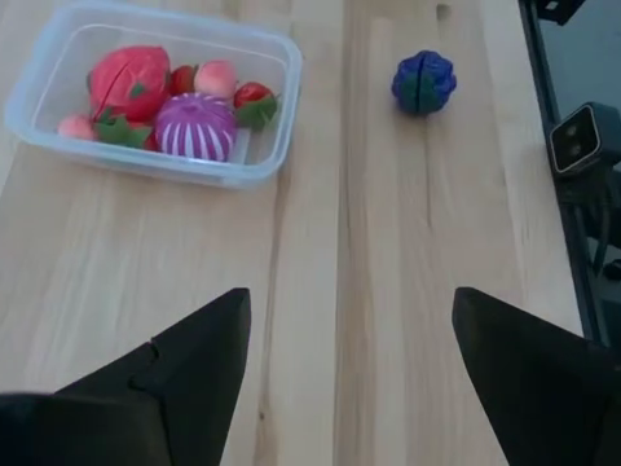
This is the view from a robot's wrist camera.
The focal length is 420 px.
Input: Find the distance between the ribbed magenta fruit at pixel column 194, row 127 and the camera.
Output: Roughly 27.7 centimetres from the viewpoint.
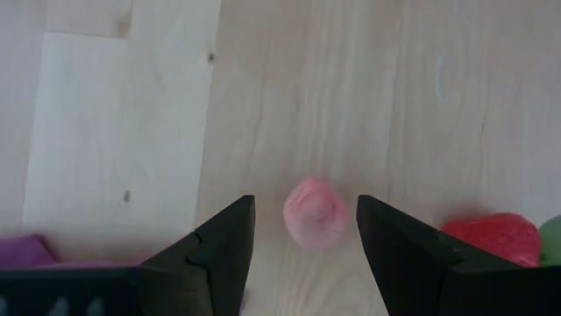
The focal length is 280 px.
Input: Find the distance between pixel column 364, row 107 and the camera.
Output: Roughly 14.3 centimetres from the viewpoint.
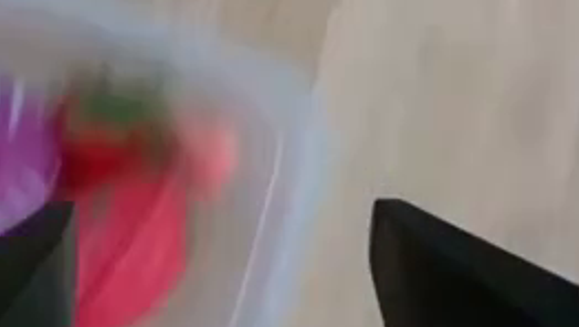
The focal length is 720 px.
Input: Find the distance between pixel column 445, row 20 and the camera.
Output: Roughly 33.3 centimetres from the viewpoint.
